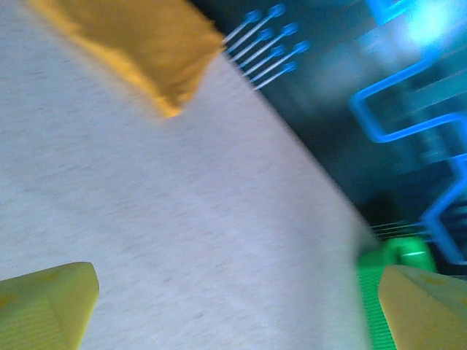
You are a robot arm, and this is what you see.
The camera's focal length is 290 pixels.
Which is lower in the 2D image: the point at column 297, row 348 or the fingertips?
the point at column 297, row 348
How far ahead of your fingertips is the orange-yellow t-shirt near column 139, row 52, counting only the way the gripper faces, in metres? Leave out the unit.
0.335
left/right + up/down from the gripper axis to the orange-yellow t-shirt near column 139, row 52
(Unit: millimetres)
left 132; up 48
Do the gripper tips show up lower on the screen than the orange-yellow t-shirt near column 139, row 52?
yes
